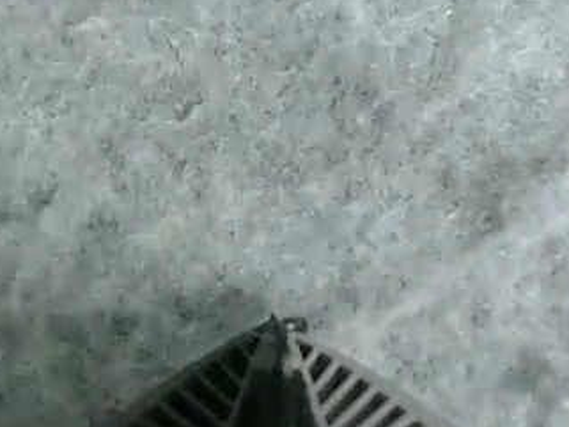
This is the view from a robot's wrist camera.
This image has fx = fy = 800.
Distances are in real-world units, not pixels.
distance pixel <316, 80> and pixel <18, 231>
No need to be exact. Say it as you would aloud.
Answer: fifty-five millimetres
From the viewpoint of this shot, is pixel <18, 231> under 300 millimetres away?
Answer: yes
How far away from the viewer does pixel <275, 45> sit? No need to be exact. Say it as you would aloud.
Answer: one hundred thirty-four millimetres
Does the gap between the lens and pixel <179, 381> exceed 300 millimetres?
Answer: no
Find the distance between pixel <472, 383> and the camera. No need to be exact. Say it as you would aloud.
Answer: one hundred twenty-five millimetres
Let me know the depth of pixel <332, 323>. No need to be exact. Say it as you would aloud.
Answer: one hundred twenty-eight millimetres
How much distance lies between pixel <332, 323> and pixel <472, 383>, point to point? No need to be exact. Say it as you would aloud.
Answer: twenty-four millimetres
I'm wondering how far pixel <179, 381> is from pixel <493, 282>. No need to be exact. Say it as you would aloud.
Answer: fifty-two millimetres
